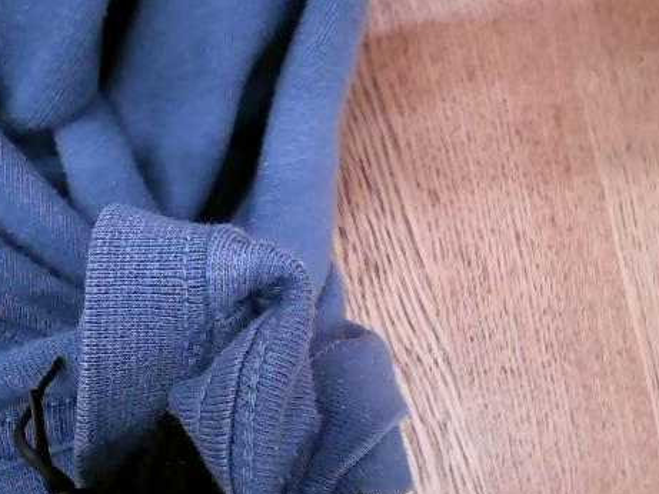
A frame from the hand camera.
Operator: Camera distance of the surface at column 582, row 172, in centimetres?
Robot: Approximately 19.4 centimetres.
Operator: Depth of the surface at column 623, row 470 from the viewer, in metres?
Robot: Approximately 0.188 metres.
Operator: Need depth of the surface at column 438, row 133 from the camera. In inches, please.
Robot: Approximately 7.2 inches.
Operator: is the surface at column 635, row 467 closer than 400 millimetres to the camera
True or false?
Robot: True.
